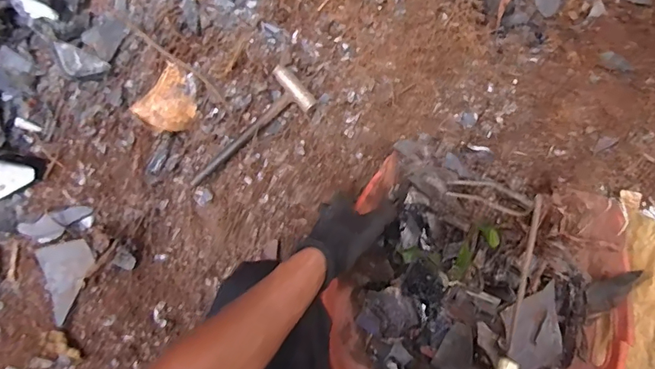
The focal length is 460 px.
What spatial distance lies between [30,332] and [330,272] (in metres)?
0.54

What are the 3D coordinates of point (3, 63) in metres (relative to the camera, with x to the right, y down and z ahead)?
(-0.519, -0.197, 0.779)

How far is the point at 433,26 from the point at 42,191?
0.66 meters

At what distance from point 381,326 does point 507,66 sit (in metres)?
0.46

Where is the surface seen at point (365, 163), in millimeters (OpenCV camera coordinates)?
(64, -35, 725)

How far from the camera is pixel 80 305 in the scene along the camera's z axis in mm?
753

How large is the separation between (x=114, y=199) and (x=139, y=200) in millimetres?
39

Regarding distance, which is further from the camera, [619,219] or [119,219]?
[119,219]

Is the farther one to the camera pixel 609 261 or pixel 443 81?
pixel 443 81

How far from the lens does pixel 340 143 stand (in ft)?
2.30

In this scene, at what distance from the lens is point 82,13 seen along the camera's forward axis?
2.548 feet

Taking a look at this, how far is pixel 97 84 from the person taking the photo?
784 mm

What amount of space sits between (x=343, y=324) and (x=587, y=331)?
33.7 cm

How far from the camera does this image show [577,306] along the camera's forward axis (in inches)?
23.31

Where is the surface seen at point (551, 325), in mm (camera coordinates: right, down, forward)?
(295, 184, 585)

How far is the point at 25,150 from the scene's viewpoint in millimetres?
761

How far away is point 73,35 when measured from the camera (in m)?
0.78

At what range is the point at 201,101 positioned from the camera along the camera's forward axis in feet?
2.34

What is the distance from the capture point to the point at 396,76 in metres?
0.69

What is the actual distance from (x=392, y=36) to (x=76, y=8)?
0.52 meters

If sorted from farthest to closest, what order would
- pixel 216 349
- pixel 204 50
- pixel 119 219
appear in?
pixel 119 219 > pixel 204 50 > pixel 216 349

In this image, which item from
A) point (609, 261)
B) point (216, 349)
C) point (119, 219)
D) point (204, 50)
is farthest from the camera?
point (119, 219)

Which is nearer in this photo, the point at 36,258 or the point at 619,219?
the point at 619,219
